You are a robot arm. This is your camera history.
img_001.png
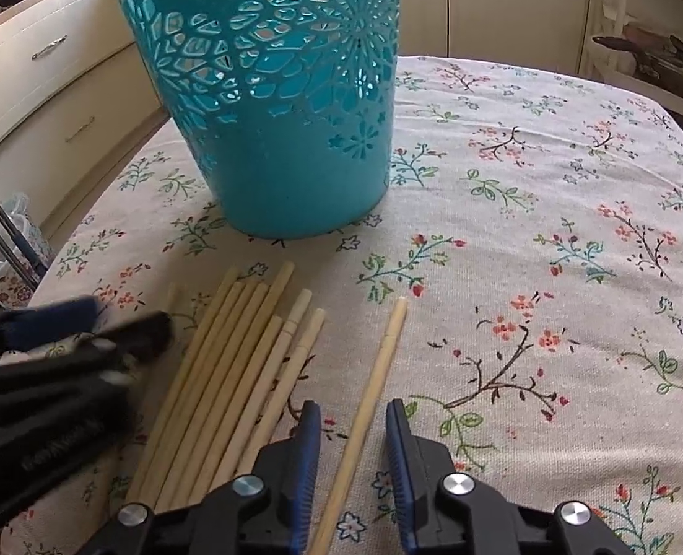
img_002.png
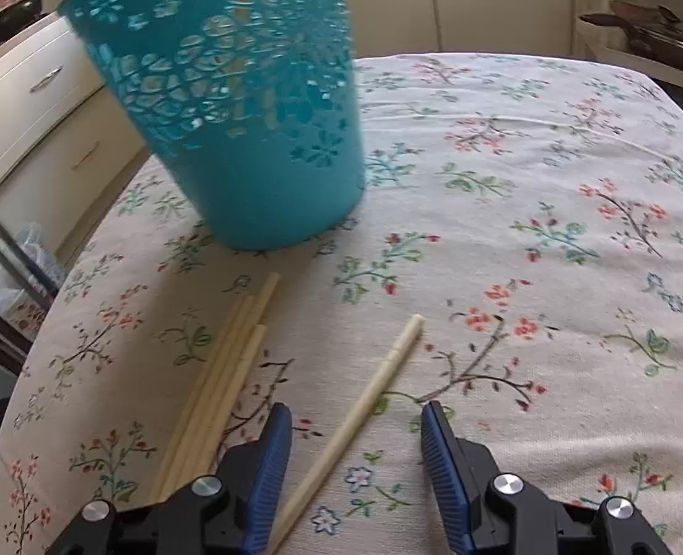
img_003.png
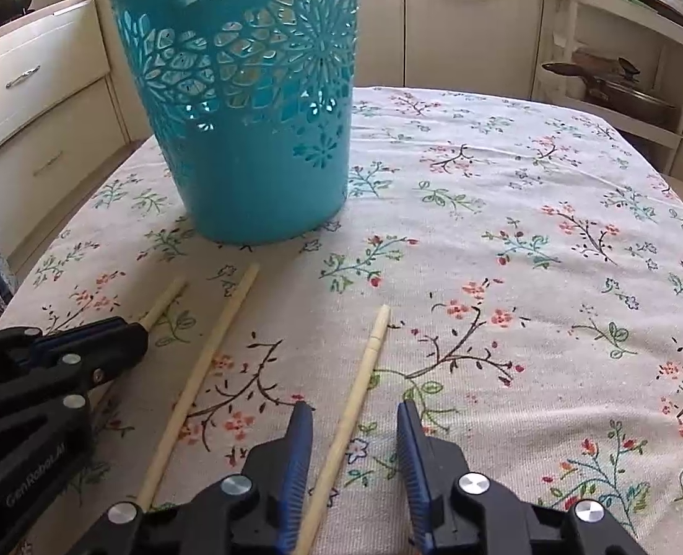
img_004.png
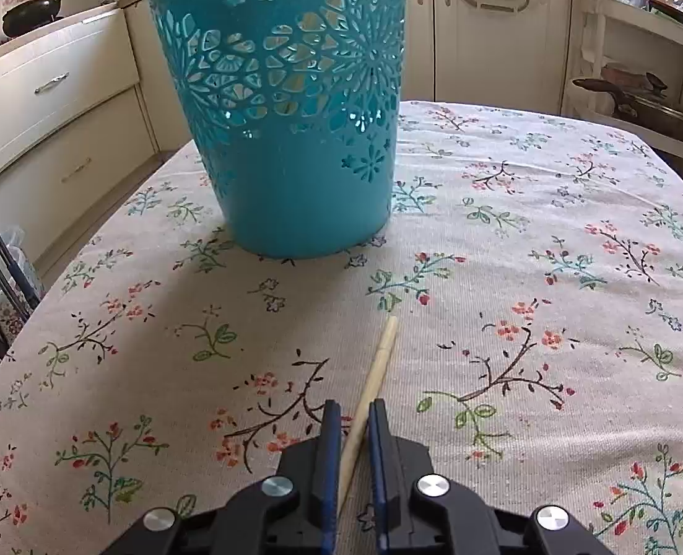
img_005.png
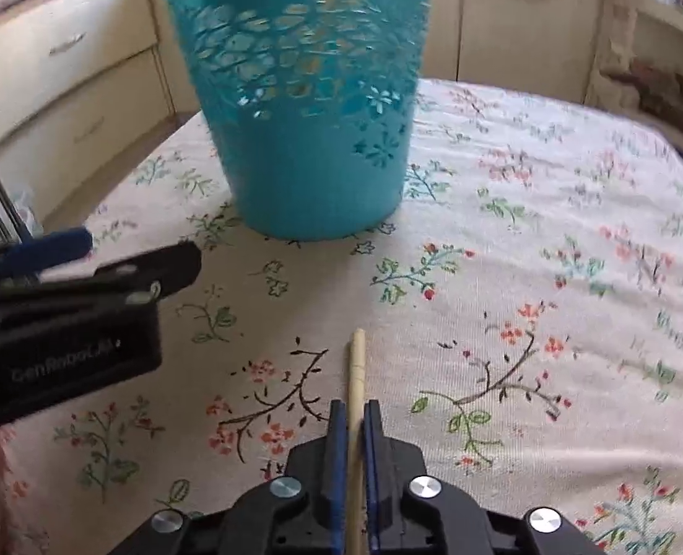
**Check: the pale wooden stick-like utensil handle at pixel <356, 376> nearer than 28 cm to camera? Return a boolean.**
true

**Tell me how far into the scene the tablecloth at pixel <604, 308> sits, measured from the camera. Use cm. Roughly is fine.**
15

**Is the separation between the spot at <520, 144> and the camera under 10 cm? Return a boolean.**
false

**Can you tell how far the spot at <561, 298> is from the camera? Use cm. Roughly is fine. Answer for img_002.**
14

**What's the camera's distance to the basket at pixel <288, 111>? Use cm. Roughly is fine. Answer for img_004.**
14

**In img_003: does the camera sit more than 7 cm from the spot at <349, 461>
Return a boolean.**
true

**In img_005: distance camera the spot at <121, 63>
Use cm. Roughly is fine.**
104

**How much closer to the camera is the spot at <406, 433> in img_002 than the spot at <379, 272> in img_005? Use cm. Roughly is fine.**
5

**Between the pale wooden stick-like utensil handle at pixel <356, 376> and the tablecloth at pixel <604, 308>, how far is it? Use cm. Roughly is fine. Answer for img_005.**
12

